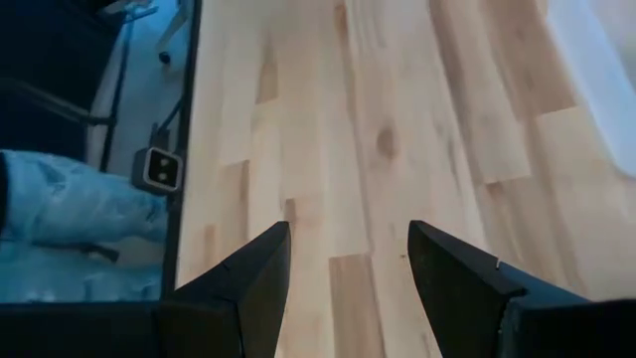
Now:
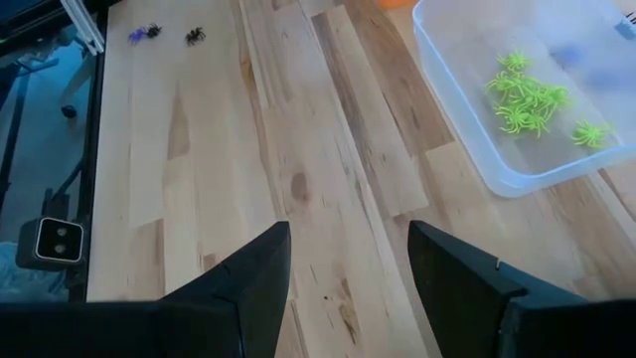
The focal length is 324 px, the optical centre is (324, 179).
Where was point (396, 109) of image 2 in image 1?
[506, 65]
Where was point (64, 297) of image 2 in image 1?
[163, 221]
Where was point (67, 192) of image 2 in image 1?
[168, 127]
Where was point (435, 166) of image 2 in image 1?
[547, 133]
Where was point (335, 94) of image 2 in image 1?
[435, 45]
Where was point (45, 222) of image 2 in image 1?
[152, 151]
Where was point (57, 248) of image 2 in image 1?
[160, 175]
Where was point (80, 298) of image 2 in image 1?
[177, 223]
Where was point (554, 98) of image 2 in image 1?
out of view
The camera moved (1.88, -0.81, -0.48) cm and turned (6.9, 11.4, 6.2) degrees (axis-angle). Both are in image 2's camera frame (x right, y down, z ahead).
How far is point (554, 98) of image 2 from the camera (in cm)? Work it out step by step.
Same point in image 1: out of view, so can't triangulate
Depth by eye ≈ 28.6 cm
